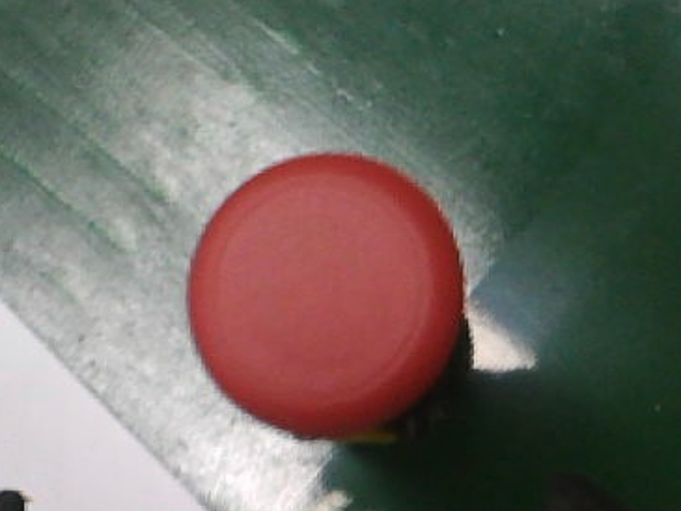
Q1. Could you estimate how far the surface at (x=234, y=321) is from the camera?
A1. About 11.8 centimetres

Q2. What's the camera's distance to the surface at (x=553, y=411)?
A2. About 18.8 centimetres

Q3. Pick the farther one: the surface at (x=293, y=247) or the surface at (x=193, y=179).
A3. The surface at (x=193, y=179)

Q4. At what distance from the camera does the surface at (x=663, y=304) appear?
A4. About 18.8 centimetres

